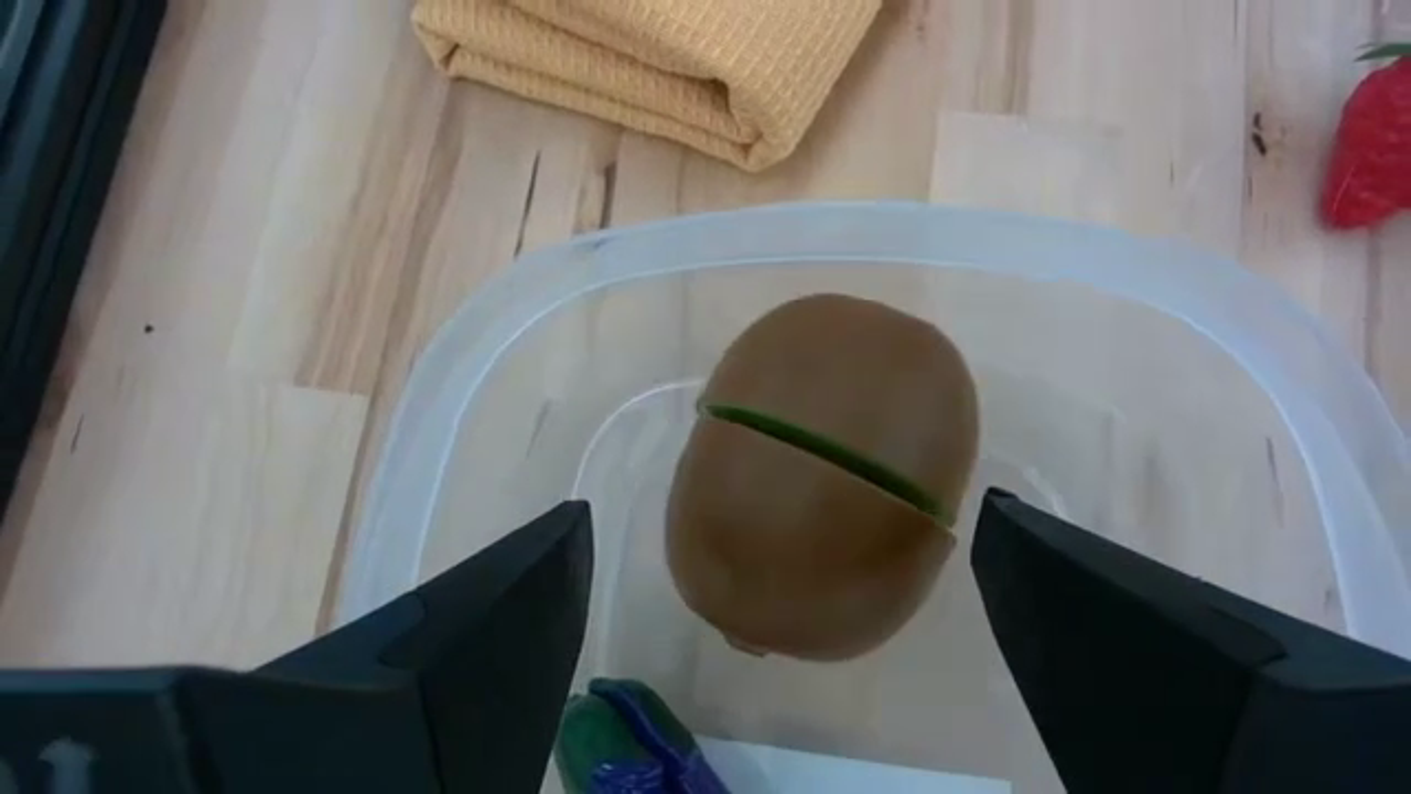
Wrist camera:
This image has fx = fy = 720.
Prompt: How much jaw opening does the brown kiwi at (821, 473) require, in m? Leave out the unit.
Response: 0.046

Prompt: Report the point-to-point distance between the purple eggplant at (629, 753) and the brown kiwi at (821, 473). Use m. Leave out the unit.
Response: 0.066

